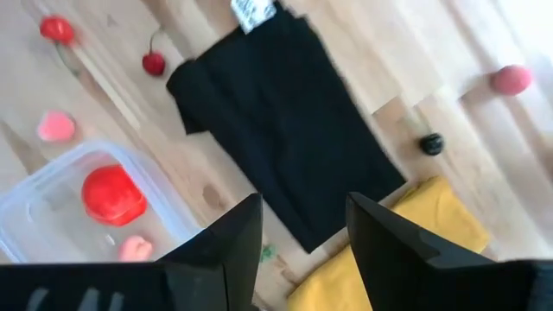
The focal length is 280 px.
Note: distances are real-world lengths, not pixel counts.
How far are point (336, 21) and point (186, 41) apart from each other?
6.35 inches

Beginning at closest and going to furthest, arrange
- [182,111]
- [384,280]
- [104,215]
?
[384,280]
[104,215]
[182,111]

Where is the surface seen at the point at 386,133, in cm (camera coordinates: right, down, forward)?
(11.8, -2.6, 31.5)

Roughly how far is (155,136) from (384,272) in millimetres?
283

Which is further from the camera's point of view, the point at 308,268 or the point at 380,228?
the point at 308,268

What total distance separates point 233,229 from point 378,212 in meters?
0.044

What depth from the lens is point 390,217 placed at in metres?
0.081

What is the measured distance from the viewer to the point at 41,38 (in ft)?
0.941

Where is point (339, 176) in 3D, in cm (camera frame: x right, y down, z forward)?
(6.1, 2.1, 29.9)

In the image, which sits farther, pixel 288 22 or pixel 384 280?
pixel 288 22

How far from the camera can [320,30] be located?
30.1 cm

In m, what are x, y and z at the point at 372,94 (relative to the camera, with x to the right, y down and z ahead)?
(0.101, -0.068, 0.310)

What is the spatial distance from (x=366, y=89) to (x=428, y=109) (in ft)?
0.244

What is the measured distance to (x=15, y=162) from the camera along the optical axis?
11.62 inches

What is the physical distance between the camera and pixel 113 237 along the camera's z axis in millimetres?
305

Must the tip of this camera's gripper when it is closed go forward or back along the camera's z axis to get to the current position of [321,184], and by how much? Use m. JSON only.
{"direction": "forward", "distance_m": 0.191}

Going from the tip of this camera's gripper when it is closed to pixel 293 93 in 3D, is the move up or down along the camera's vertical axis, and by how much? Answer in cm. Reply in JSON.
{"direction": "up", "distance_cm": 8.3}

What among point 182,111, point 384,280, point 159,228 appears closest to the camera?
point 384,280

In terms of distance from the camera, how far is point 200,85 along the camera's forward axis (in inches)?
10.65

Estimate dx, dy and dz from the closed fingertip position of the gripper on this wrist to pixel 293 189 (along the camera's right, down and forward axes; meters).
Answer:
(0.002, 0.017, 0.191)

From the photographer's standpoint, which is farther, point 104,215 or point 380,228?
point 104,215

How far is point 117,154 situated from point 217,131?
0.096 meters

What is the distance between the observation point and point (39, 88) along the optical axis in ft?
0.954

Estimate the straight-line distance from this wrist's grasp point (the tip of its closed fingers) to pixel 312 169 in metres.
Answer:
0.190

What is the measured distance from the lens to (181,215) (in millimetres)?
309

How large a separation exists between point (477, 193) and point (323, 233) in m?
0.191

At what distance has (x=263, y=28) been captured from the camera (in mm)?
290
